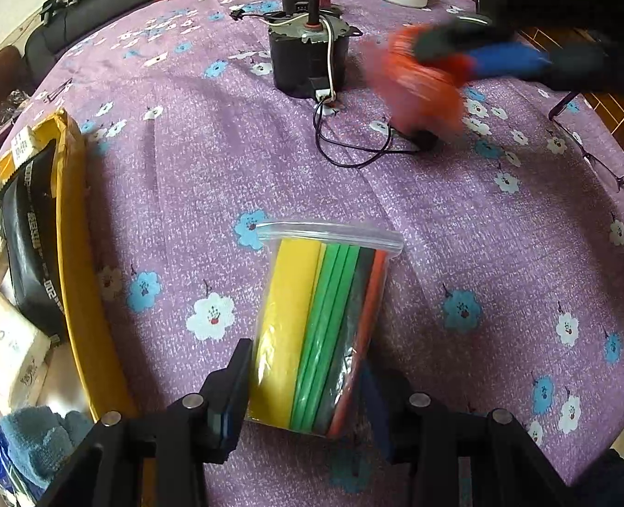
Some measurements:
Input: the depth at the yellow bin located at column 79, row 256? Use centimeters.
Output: 11.8 centimeters.
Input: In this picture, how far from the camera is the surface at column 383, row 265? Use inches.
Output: 4.7 inches.
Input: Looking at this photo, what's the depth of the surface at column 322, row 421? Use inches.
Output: 3.7 inches.
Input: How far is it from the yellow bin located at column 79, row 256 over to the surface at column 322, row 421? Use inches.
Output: 5.9 inches.
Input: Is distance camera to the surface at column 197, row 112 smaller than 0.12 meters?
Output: No.
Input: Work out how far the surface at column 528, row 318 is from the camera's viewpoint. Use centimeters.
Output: 12.7 centimeters.
